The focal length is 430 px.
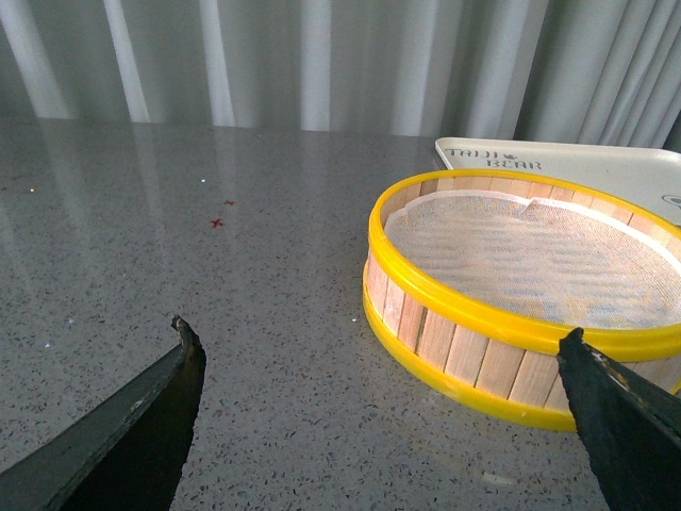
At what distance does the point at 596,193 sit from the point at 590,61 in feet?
1.311

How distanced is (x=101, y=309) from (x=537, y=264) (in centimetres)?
31.8

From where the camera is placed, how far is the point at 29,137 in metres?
0.608

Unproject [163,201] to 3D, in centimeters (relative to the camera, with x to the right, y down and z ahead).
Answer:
(-18.7, -6.4, 44.9)

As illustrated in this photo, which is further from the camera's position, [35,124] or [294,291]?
[35,124]

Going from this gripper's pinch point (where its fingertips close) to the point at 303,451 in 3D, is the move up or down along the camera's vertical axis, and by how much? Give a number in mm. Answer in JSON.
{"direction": "down", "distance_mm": 74}

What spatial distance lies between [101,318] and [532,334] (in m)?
0.269

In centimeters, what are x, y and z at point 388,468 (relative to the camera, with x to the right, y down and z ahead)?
(2.4, 10.1, 20.6)

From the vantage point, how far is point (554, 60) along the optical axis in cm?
65.0

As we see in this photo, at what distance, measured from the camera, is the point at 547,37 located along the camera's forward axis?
638 millimetres

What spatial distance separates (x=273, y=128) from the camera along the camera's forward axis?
2.313 feet

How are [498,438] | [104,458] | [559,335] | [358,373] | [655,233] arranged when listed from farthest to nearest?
1. [655,233]
2. [358,373]
3. [498,438]
4. [559,335]
5. [104,458]

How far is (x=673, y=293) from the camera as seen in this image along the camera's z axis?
279 mm

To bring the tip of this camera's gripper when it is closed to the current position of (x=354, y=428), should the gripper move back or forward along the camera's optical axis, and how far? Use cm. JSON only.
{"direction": "forward", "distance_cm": 12.3}

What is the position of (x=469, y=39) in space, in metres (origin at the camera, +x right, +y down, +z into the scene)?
(0.196, -0.334, 0.635)

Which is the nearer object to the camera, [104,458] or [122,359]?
[104,458]

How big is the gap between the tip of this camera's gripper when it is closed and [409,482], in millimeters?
132

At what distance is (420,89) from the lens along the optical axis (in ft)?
2.138

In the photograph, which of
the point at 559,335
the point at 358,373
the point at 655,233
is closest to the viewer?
the point at 559,335

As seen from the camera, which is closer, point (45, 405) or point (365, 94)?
point (45, 405)

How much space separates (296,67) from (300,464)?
23.90 inches

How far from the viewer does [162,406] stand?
7.8cm

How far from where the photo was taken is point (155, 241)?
0.378 meters

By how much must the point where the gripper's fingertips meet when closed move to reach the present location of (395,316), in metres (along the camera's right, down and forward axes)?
(0.024, 0.011, 0.153)

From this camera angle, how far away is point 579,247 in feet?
1.114

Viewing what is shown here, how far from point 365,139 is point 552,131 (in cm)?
31.4

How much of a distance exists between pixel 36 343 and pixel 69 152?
1.302ft
